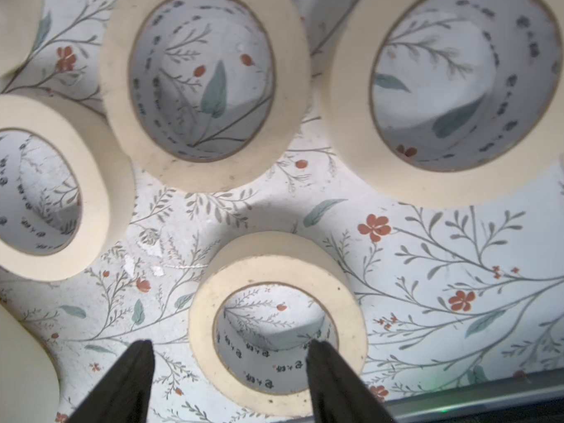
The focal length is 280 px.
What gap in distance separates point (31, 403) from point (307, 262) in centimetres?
25.5

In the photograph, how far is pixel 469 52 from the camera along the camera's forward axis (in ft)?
0.584

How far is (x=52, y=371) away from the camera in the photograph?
230mm

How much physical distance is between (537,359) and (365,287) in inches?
5.06

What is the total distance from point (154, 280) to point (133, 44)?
0.159 metres

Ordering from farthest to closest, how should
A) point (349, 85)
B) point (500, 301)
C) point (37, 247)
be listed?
1. point (500, 301)
2. point (37, 247)
3. point (349, 85)

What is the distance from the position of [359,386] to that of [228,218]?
142 mm

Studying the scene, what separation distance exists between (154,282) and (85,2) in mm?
192

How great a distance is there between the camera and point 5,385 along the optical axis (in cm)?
19.3

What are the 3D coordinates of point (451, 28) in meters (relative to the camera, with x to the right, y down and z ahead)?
(0.095, -0.098, 0.174)

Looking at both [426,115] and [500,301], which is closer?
[426,115]

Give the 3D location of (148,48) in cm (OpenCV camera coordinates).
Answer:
(-7.8, -8.9, 14.8)

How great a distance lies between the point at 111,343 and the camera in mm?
230

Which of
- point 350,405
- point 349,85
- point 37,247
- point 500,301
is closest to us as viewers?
point 350,405

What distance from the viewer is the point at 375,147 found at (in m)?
0.156

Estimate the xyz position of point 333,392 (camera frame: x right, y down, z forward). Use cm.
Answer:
(1.3, 4.5, 8.0)

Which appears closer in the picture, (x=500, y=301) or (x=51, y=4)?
(x=51, y=4)

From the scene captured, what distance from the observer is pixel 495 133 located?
174 millimetres

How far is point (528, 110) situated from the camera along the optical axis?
165 millimetres

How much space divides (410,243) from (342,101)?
11.0 centimetres

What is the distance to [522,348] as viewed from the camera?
234mm

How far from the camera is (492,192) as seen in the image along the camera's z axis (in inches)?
6.57
